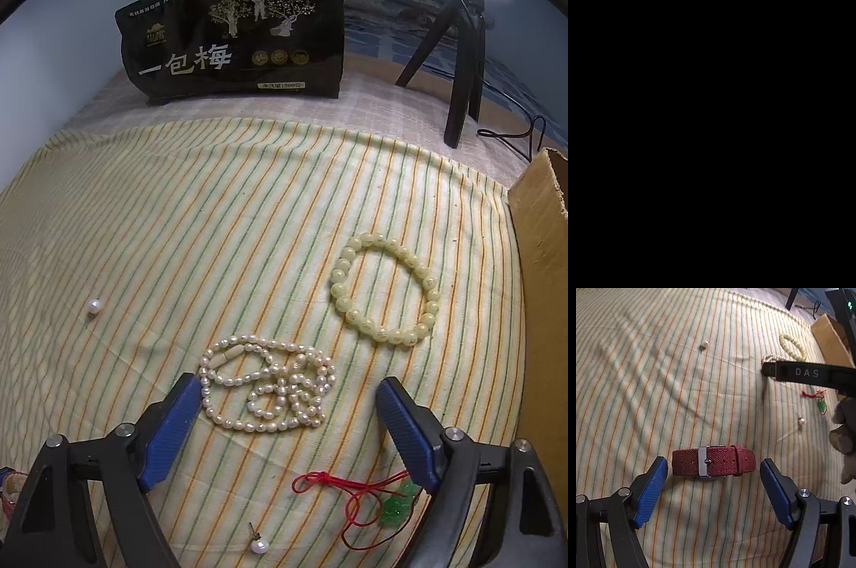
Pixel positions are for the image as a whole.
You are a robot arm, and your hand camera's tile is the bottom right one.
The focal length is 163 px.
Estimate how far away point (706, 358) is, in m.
0.182
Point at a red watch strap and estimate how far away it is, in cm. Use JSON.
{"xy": [713, 463], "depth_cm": 9.6}
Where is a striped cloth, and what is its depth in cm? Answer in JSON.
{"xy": [606, 370], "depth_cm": 14.2}
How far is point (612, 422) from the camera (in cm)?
13.1
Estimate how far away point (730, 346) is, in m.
0.200
